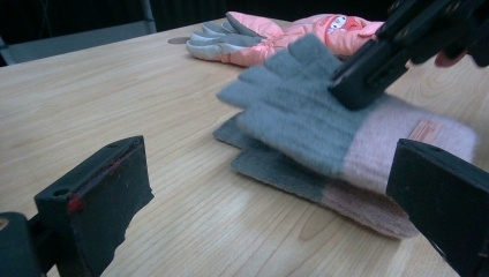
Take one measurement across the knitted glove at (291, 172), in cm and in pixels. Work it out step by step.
True span ≈ 15.2 cm
Edge pixels: (215, 132), (410, 236)
Apparent span = √((410 - 215)² + (236 - 132)²) = 221 px
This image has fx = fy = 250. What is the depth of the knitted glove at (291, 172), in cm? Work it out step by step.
Distance = focal length × true span / apparent span = 250 × 15.2 / 221 = 17.2 cm
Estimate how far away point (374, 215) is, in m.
0.142
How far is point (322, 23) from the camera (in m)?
0.357
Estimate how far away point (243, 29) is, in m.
0.360
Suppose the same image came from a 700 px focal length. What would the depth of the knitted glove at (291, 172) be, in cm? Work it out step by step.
Distance = focal length × true span / apparent span = 700 × 15.2 / 221 = 48.1 cm
